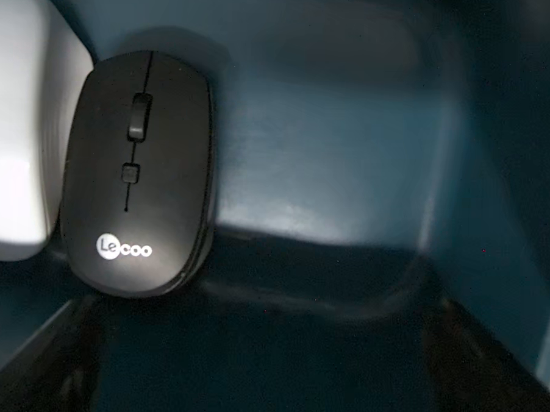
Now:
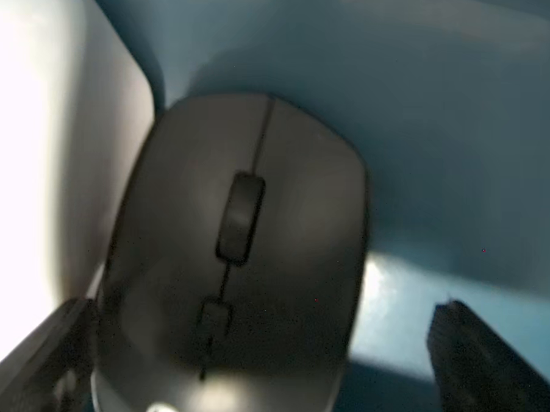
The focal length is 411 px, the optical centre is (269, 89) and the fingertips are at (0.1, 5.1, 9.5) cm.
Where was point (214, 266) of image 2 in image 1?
[127, 145]
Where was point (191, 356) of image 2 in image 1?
[118, 199]
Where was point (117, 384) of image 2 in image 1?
[78, 231]
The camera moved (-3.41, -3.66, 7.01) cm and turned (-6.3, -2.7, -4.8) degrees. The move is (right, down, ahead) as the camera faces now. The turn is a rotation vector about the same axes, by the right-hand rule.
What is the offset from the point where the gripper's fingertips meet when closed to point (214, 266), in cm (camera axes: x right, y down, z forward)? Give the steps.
Match in image 1: (127, 145)
Lens distortion: small
With the camera's turn undone = (127, 145) rotated by (6.3, 2.7, 4.8) degrees = (147, 88)
Parallax in y = 88 - 266 = -178 px
Pixels from centre = 88 - 89 = -1 px
Depth = (focal length * move down - pixels from centre * move ahead) / parallax = (411 * (-3.66) - (-1) * 7.01) / (-178) = (-1504.26 - (-7.01)) / (-178) = -1497.25 / (-178) = 8.4 cm
Right of the camera: about -1.1 cm
Down from the camera: about 3.4 cm
From the fingertips = (right, down, depth) - fingertips = (-1.1, 3.4, 8.4) - (0.1, 5.1, 9.5) = (-1.2, -1.7, -1.1) cm
Between the fingers? no
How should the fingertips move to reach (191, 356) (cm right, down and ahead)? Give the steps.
Match in image 1: (118, 199)
Lens distortion: small
With the camera's turn undone = (118, 199) rotated by (6.3, 2.7, 4.8) degrees = (136, 139)
Parallax in y = 139 - 356 = -217 px
Pixels from centre = 139 - 89 = 50 px
Depth = (focal length * move down - pixels from centre * move ahead) / parallax = (411 * (-3.66) - 50 * 7.01) / (-217) = (-1504.26 - 350.5) / (-217) = -1854.76 / (-217) = 8.5 cm
Right of the camera: about -1.6 cm
Down from the camera: about 5.2 cm
From the fingertips = (right, down, depth) - fingertips = (-1.6, 5.2, 8.5) - (0.1, 5.1, 9.5) = (-1.7, 0.1, -1.0) cm
Between the fingers? yes
